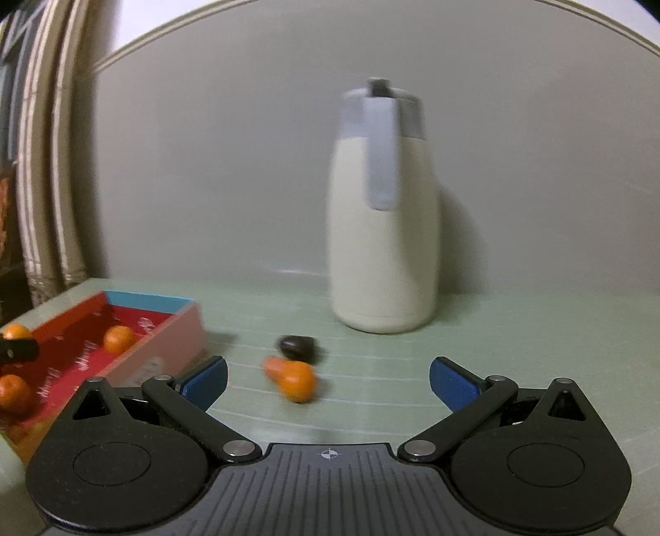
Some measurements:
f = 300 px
Can you tell how far the spot at x=214, y=382 is from the camera?
(a) 3 centimeters (b) 11 centimeters (c) 23 centimeters (d) 5 centimeters
b
How far is the spot at x=203, y=85 from where the picture was taken?
(a) 9 centimeters (b) 20 centimeters (c) 44 centimeters (d) 4 centimeters
c
How much distance lies between the red box at x=165, y=342 and the spot at x=214, y=382, point to point?
(a) 9 centimeters (b) 58 centimeters (c) 31 centimeters (d) 17 centimeters
d
Give me the range from the camera to the dark fruit at x=298, y=345.
(a) 43 centimeters (b) 28 centimeters
b
Answer this for the image: the red box at x=165, y=342 closer to the camera than the spot at x=206, y=347?
(a) No (b) Yes
b
From the camera's point of view, which is nearer: the spot at x=80, y=403 or the spot at x=263, y=126?
(a) the spot at x=80, y=403 (b) the spot at x=263, y=126
a
